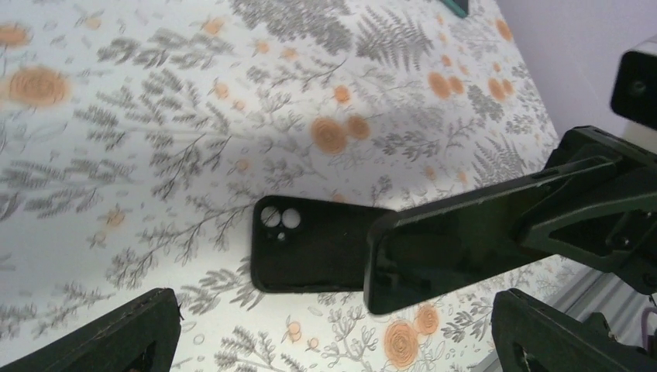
Could you estimate how far the black phone case near (308, 260) is from the fingertips of the gripper, in meters? Use a full sentence.
Answer:
Measured at the fingertips, my distance to the black phone case near (308, 260) is 0.182 m.
